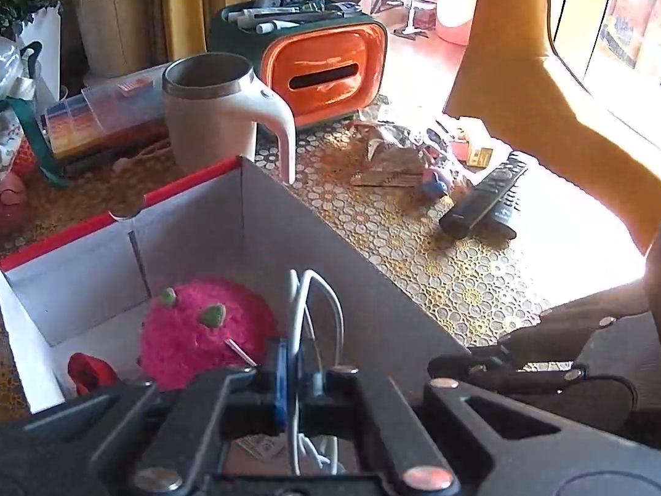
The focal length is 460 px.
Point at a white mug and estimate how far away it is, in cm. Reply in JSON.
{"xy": [216, 102], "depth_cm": 38.4}
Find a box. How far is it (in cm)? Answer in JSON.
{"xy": [76, 291], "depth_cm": 31.3}
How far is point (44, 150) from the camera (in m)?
0.37
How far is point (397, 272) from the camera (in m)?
0.41
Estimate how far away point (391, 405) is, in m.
0.08
